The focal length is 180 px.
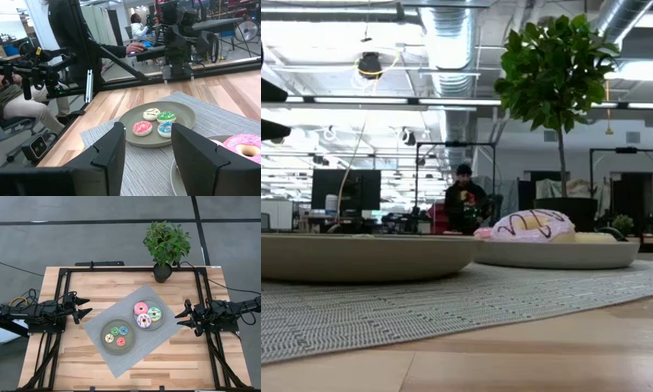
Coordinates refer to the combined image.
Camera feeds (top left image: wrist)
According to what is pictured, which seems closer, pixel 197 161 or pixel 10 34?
pixel 197 161

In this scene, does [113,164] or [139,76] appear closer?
[113,164]

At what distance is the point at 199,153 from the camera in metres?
0.07

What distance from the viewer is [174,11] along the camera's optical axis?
58.0 centimetres

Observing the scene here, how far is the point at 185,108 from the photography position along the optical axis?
0.47 metres

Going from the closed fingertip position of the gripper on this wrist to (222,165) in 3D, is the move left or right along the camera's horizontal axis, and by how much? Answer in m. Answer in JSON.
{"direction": "right", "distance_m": 0.019}

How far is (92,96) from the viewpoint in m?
0.78

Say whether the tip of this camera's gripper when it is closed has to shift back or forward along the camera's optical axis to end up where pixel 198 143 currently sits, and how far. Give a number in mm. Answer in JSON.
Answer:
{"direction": "back", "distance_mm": 33}

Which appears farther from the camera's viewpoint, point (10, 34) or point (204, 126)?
point (10, 34)

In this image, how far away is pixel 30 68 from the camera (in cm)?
72.6

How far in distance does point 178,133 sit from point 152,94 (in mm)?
578

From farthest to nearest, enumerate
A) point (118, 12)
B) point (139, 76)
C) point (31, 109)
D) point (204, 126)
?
1. point (118, 12)
2. point (31, 109)
3. point (139, 76)
4. point (204, 126)

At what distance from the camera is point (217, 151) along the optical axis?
6.8 centimetres

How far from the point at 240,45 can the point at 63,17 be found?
4.25 m

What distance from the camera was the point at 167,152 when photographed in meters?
0.36

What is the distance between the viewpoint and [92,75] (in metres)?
0.79

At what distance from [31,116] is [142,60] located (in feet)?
3.54

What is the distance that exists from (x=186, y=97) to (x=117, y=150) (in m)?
0.54

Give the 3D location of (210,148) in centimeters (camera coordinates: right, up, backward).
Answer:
(3.2, -2.0, -7.1)

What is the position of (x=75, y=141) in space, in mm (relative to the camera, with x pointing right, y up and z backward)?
(-149, -117, -477)

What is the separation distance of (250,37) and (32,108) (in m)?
4.53

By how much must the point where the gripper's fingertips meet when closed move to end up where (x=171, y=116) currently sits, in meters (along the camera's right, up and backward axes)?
(0.094, -0.029, -0.341)

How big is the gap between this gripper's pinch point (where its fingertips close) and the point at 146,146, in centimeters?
28.2

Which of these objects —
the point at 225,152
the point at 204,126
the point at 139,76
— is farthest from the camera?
the point at 139,76

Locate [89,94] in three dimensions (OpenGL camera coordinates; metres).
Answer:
(-0.171, 0.015, -0.740)

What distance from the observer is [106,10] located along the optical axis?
14.599 feet

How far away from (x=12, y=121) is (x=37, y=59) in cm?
111.1
